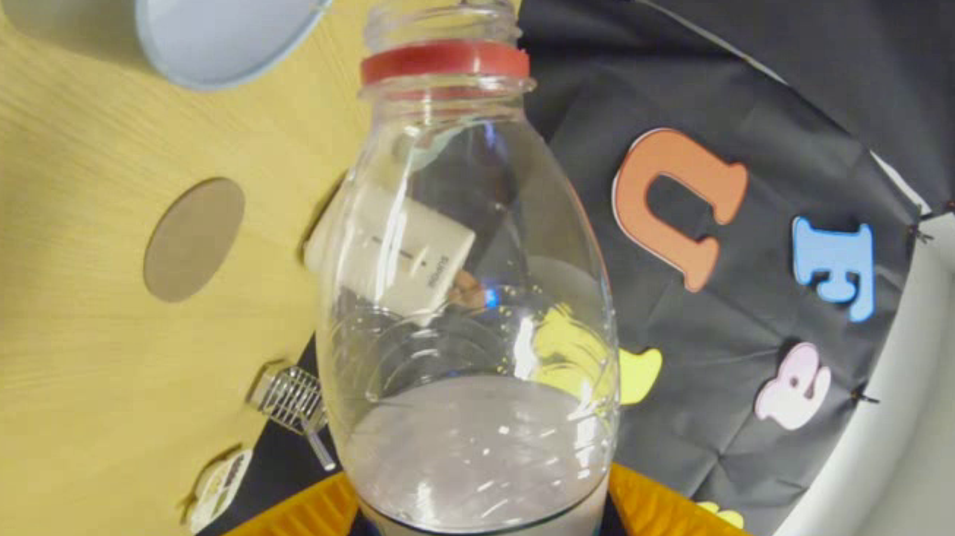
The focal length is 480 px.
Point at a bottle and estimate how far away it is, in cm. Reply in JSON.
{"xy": [467, 349], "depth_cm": 8.4}
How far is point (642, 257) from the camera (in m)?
0.923
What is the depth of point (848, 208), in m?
1.069
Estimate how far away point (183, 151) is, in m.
0.246
